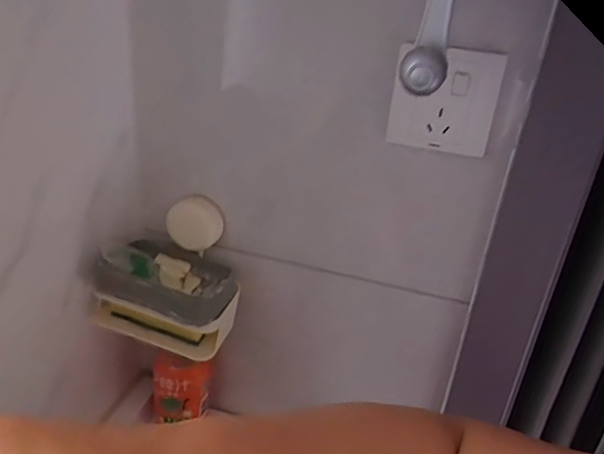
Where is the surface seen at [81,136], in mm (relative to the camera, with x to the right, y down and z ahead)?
(-210, -86, 506)

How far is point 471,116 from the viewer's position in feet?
1.389

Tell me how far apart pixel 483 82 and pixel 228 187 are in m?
0.294

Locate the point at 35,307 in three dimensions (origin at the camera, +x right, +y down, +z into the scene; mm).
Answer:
(-234, 71, 469)

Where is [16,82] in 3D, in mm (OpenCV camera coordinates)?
(-220, -111, 412)

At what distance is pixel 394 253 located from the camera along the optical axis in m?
0.530

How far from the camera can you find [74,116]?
1.620 ft

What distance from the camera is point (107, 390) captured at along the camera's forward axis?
1.906ft

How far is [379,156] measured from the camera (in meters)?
0.468

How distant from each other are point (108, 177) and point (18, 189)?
113mm

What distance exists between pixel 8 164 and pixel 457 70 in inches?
13.88

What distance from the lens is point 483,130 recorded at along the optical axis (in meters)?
0.430

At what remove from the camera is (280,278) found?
560 mm

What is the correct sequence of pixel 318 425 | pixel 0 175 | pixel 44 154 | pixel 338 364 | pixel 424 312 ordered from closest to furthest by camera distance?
1. pixel 318 425
2. pixel 0 175
3. pixel 44 154
4. pixel 424 312
5. pixel 338 364

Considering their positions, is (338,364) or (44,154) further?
(338,364)

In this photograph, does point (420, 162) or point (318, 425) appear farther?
point (420, 162)

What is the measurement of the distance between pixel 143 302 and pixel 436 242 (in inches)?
11.06

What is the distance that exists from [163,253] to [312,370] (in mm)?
209

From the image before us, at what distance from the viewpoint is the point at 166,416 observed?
0.598 metres

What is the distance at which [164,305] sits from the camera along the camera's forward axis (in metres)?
0.487

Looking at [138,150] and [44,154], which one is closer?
[44,154]

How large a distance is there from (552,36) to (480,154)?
101 millimetres

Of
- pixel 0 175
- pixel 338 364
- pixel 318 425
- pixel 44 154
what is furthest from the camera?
pixel 338 364
